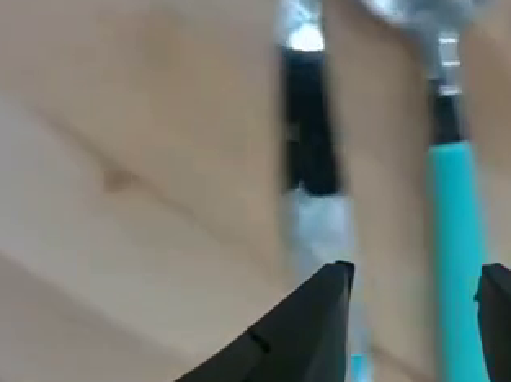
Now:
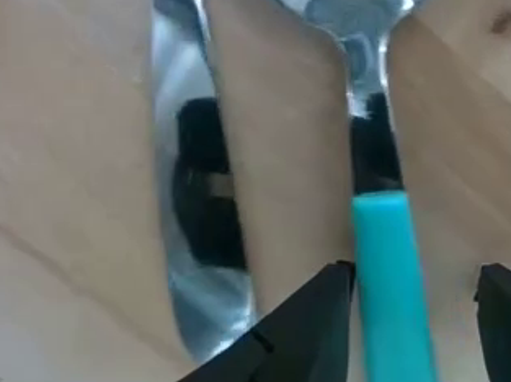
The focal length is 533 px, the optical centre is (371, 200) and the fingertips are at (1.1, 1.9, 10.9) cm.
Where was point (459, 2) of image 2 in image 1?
[497, 9]
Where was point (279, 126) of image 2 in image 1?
[371, 102]
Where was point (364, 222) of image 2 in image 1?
[438, 166]
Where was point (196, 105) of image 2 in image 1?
[307, 95]
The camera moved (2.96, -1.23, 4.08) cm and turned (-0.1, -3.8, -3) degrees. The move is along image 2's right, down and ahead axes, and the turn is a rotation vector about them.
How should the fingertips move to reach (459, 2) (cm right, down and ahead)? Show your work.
In image 1: (497, 9)
Lens distortion: small
With the camera's turn undone = (497, 9) rotated by (0.1, 3.8, 3) degrees = (545, 12)
Disparity in x = 545 - 459 = 86 px
Pixels from centre = 545 - 371 = 174 px
Depth = (focal length * move right - pixels from centre * move ahead) / disparity = (533 * 2.96 - 174 * 4.08) / 86 = (1577.68 - 709.92) / 86 = 867.76 / 86 = 10.1 cm
Right of the camera = (x - centre x) * depth / focal length = (459 - 371) * 10.1 / 533 = 1.7 cm
Down from the camera = (y - centre y) * depth / focal length = (2 - 200) * 10.1 / 533 = -3.8 cm
From the fingertips = (right, down, depth) - fingertips = (1.7, -3.8, 10.1) - (1.1, 1.9, 10.9) = (0.6, -5.7, -0.8) cm
Between the fingers? no
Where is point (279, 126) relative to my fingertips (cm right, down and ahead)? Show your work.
In image 1: (371, 102)
Lens distortion: small
With the camera's turn undone = (371, 102) rotated by (0.1, 3.8, 3) degrees = (412, 102)
Disparity in x = 412 - 279 = 133 px
Pixels from centre = 412 - 371 = 41 px
Depth = (focal length * move right - pixels from centre * move ahead) / disparity = (533 * 2.96 - 41 * 4.08) / 133 = (1577.68 - 167.28) / 133 = 1410.4 / 133 = 10.6 cm
Right of the camera = (x - centre x) * depth / focal length = (279 - 371) * 10.6 / 533 = -1.8 cm
Down from the camera = (y - centre y) * depth / focal length = (126 - 200) * 10.6 / 533 = -1.5 cm
From the fingertips = (right, down, depth) - fingertips = (-1.8, -1.5, 10.6) - (1.1, 1.9, 10.9) = (-2.9, -3.4, -0.3) cm
Between the fingers? no
